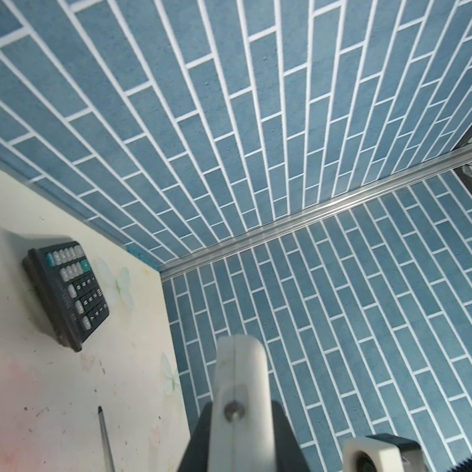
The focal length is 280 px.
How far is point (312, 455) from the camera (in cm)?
61.9
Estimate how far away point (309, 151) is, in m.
0.57
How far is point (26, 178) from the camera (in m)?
0.42
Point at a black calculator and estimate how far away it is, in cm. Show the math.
Pixel: (57, 266)
Opposite edges: (48, 247), (89, 334)
Apparent size = √((89 − 48)² + (334 − 247)²) = 96 px
Actual size ≈ 11.7 cm
Distance from the camera = focal length × actual size ÷ apparent size = 280 × 11.7 ÷ 96 = 34.1 cm
